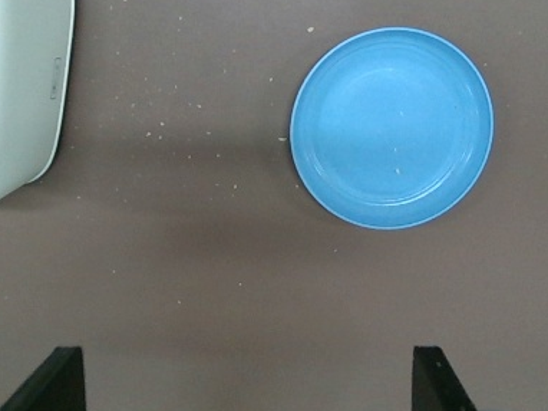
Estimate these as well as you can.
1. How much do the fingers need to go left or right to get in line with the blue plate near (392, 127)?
4.5 inches to the right
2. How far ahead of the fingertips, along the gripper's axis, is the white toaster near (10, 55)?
9.7 inches
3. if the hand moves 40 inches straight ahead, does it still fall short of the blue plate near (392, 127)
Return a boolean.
false
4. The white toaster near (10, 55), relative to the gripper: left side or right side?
left
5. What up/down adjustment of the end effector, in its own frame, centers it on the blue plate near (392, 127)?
1.9 inches up
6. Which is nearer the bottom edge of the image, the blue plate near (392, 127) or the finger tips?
the finger tips
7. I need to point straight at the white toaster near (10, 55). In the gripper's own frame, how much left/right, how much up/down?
7.5 inches to the left, then 4.2 inches up
